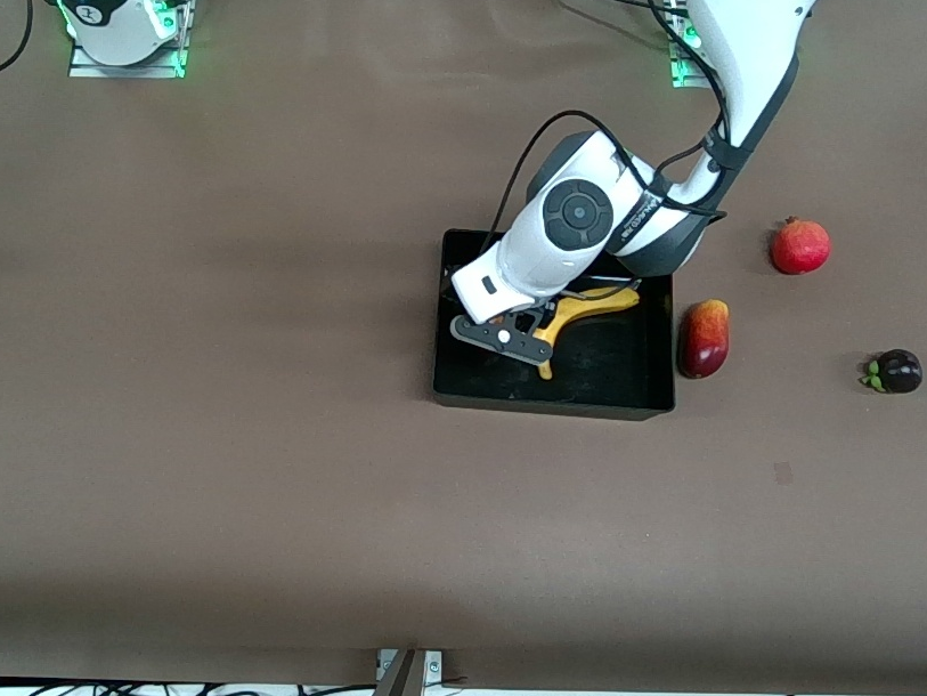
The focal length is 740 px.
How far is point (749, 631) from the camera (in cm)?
98.1
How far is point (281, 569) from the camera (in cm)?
100.7
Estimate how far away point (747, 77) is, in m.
0.677
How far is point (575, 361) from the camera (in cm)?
109.4
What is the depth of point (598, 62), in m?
1.269
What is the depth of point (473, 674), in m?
0.942
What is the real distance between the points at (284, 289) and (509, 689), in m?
0.641
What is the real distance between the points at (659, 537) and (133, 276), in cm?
86.1
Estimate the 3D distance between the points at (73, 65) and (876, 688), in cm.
152.3
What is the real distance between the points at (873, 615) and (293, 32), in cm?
125.2
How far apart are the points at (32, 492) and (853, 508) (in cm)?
114.1
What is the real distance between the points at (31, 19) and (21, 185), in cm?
32.6
